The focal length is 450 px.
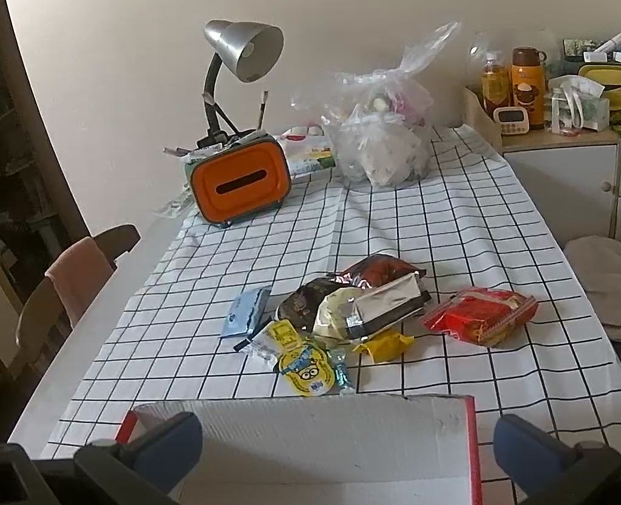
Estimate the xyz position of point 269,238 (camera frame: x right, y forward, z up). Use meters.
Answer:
(-0.072, 0.793, 0.025)

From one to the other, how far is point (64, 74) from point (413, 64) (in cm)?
104.7

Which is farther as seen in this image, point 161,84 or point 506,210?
point 161,84

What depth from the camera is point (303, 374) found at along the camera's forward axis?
0.466m

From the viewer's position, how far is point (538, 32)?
3.298 feet

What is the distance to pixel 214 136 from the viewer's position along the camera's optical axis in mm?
899

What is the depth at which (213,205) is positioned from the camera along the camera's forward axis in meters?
0.849

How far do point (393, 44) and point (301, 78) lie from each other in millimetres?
257

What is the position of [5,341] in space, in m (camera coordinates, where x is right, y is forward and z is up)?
(-1.571, 1.889, -0.391)

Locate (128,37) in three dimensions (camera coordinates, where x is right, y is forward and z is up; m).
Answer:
(-0.525, 1.115, 0.624)

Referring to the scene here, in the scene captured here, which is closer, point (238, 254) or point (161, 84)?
point (238, 254)

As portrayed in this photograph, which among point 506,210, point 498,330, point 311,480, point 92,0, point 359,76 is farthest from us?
point 92,0

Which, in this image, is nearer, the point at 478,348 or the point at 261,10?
the point at 478,348

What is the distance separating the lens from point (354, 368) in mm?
474

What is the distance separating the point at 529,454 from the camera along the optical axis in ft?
0.300

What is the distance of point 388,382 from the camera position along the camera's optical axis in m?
0.443

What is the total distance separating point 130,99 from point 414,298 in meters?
1.081

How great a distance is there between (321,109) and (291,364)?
0.564 metres

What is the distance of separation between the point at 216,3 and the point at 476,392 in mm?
1124

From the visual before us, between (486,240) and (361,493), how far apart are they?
1.375 ft

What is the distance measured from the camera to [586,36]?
38.62 inches

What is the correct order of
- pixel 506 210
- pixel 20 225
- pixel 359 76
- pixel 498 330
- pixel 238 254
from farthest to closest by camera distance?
pixel 20 225 > pixel 359 76 > pixel 238 254 > pixel 506 210 > pixel 498 330

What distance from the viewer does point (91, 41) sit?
1.122 meters
